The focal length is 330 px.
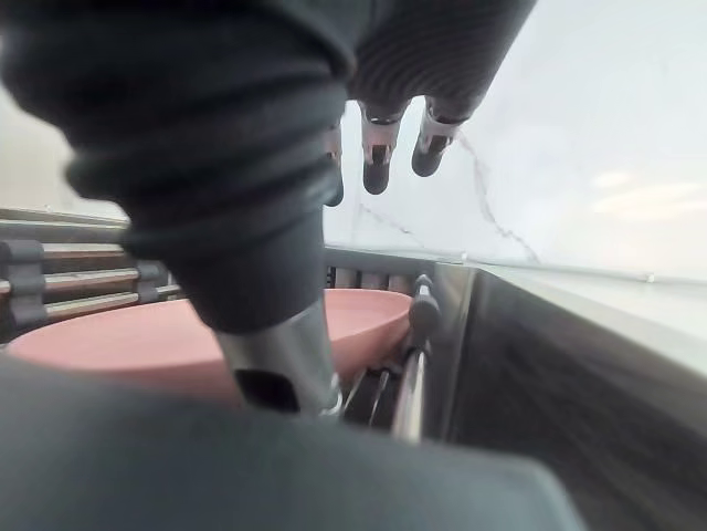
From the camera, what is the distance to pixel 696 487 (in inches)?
2.94

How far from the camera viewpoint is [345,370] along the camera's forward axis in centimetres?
10.5

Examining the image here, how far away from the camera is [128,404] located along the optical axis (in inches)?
1.96

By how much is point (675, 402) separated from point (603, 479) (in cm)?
3.5

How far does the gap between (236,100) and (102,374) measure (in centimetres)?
8.2

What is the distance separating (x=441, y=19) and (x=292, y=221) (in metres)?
0.046

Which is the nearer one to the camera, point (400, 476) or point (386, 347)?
point (400, 476)

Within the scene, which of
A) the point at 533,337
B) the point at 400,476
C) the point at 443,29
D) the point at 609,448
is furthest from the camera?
the point at 533,337

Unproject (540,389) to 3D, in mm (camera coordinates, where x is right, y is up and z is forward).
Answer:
(83, -47, 141)

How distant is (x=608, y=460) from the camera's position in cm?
10.1

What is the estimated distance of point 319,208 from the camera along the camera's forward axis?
6.1cm

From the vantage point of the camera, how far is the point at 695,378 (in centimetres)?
8.1

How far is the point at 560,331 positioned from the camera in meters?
0.133

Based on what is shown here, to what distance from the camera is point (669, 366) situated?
0.288 ft

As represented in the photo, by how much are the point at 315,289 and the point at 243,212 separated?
0.74 inches

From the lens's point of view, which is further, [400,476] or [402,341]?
[402,341]

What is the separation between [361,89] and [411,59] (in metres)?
0.013

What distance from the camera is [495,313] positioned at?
0.578 feet

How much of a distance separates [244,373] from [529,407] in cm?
13.5

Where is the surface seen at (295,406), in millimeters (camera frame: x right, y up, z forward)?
(-10, -25, 66)

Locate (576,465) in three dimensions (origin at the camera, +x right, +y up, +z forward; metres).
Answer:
(0.077, -0.062, 0.110)

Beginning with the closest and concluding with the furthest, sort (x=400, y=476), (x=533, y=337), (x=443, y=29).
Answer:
(x=400, y=476), (x=443, y=29), (x=533, y=337)
